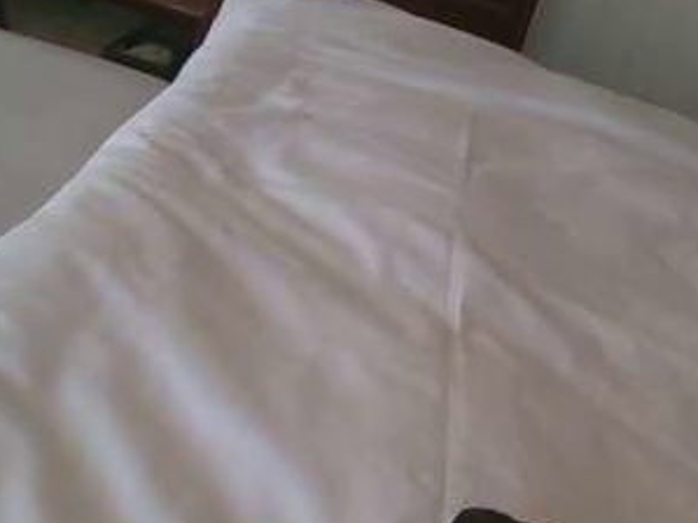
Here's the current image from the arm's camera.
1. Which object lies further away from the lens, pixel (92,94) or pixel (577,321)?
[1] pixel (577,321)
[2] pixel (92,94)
2
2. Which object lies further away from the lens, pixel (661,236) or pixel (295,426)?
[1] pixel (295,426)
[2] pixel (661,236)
2
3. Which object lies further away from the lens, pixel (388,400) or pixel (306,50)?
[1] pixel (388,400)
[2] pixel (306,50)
2
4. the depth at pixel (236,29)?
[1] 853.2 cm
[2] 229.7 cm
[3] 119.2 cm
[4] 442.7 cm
3
